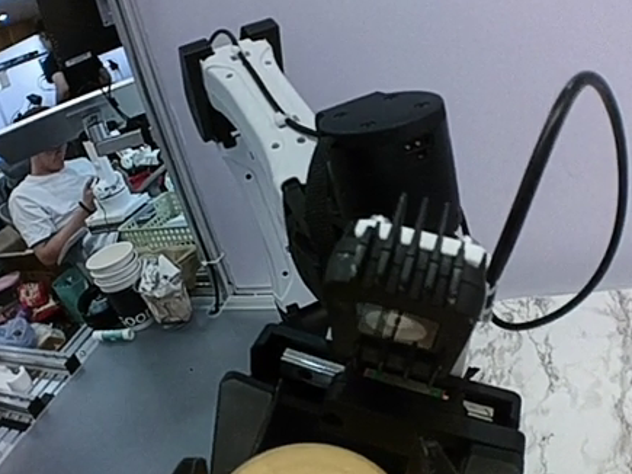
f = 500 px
what depth is the spot at (0, 362) at
Use centimetres. Tell me briefly.
About 83.0cm.

The spot at (516, 290) is how far from the camera, in centimetres? Tell me briefly.
The camera is 73.2cm from the spot at (516, 290).

Please determine whether the spot at (29, 50) is closer to the camera than the spot at (21, 432). Return a boolean.
False

The spot at (340, 377) — depth, in centimetres? Tell me briefly.
I'd say 16.9cm.

In this image, which is closer: the spot at (172, 198) or the spot at (238, 12)? Tell me briefly.
The spot at (238, 12), it seems.

Say how far the spot at (21, 432) is from the spot at (238, 12). Use centimetres. Tell me briefly.
roughly 71.4cm

